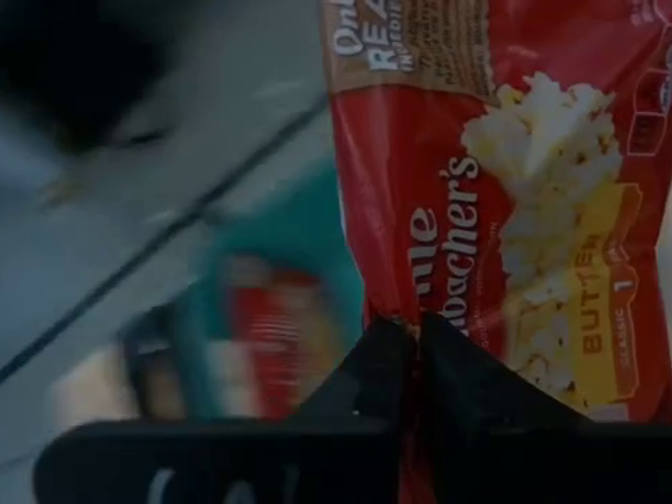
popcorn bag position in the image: (401, 303)
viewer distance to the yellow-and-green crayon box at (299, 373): No yellow-and-green crayon box in this image
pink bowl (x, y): Pink bowl not visible
